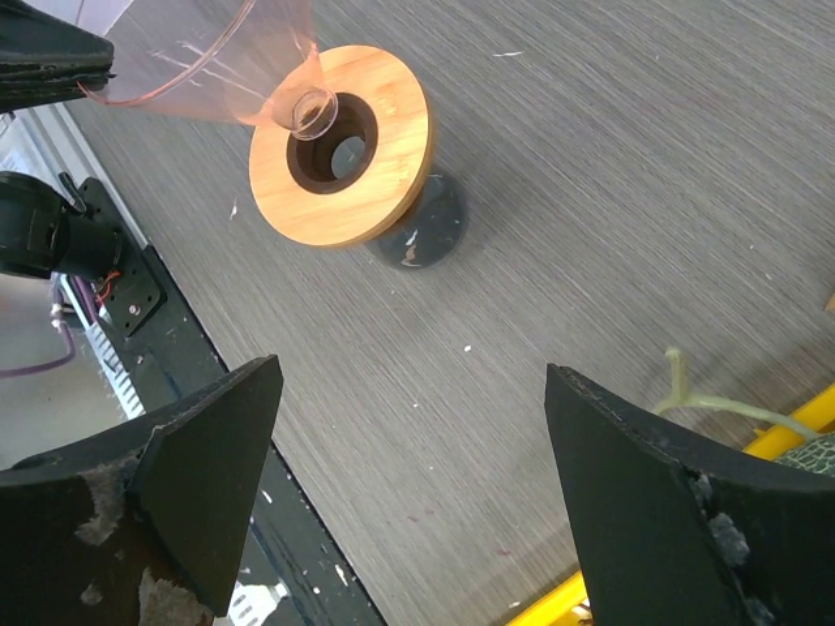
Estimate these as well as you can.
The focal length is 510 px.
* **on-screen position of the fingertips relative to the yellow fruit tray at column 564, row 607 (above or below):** above
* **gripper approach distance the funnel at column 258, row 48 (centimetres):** 12.8
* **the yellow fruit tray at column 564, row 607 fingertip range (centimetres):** 22.1
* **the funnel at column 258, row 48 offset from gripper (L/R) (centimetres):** left by 6.2
